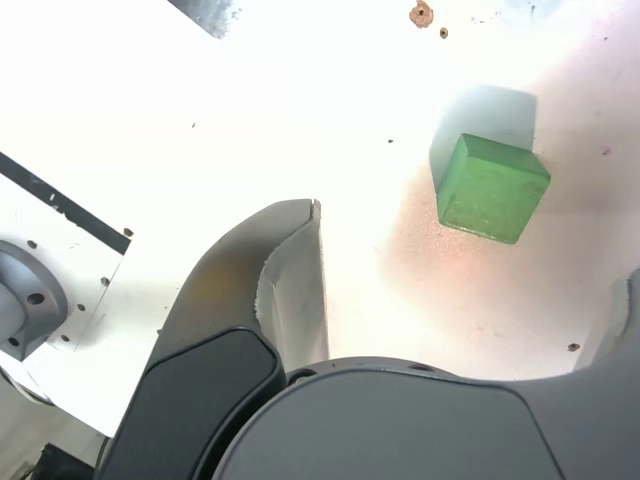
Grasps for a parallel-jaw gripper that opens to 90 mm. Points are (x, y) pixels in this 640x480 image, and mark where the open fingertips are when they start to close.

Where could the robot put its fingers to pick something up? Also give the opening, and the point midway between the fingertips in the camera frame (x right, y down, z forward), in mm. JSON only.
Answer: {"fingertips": [[411, 158], [556, 207]], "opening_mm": 84, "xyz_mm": [92, -32, 214]}

